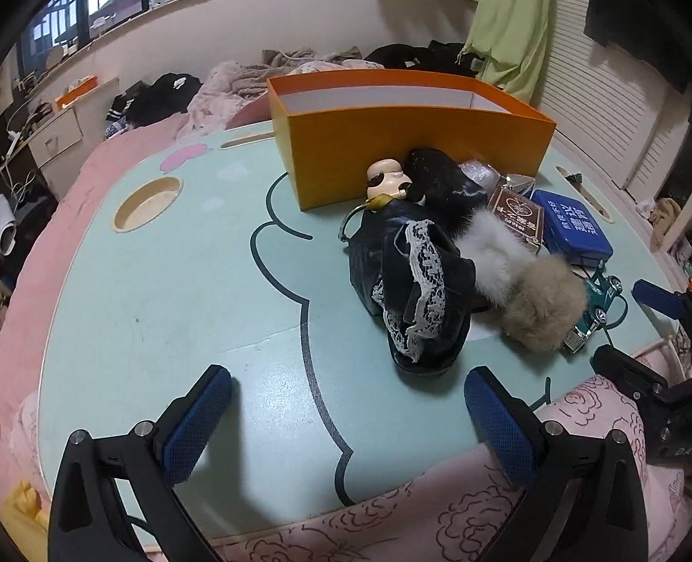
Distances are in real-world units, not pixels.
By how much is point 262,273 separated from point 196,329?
0.049 m

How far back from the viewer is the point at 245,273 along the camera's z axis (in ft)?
0.494

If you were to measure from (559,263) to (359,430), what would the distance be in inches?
4.82

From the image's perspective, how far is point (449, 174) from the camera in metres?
0.140

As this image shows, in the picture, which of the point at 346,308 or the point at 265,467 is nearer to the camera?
the point at 265,467

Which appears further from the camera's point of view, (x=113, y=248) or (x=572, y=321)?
(x=113, y=248)

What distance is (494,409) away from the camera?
0.265 feet

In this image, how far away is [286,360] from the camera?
12.1 cm

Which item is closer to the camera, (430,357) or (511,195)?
(430,357)

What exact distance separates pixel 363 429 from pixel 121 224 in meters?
0.260

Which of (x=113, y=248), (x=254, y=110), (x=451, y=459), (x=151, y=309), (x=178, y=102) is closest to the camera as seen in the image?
(x=451, y=459)

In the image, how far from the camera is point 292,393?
11.2 centimetres

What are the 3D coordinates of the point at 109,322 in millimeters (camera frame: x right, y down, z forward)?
(-153, 25, 129)

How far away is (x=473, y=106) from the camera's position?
25.2 centimetres

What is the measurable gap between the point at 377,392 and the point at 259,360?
0.183 feet

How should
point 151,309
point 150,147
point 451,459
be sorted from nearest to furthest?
point 451,459 → point 151,309 → point 150,147

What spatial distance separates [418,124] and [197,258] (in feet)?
0.544

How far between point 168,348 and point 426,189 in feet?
0.545

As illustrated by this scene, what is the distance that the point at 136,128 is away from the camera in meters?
0.827

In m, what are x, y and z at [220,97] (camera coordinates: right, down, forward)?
(-0.453, -0.668, 0.768)

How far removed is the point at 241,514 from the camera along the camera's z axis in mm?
78

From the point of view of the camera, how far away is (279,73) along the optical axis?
839 millimetres

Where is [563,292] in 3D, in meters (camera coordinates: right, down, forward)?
(0.101, 0.004, 0.100)
